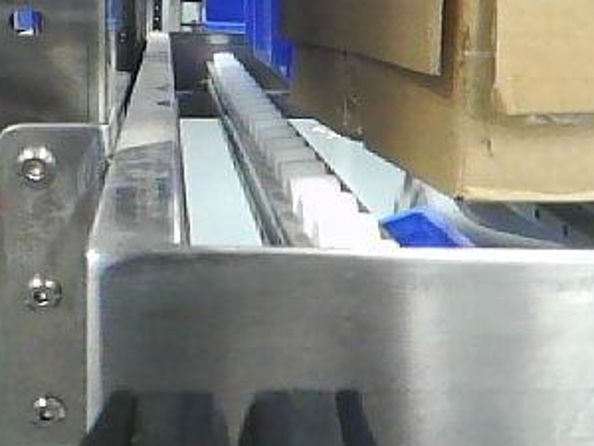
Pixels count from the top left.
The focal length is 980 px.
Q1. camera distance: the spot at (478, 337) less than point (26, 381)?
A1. yep

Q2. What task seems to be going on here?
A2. It looks like a cardboard box is being handled or stored on a metal rack with rollers, though the exact step isn't clear.

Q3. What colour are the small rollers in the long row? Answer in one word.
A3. White

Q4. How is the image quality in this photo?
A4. Grainy and slightly soft

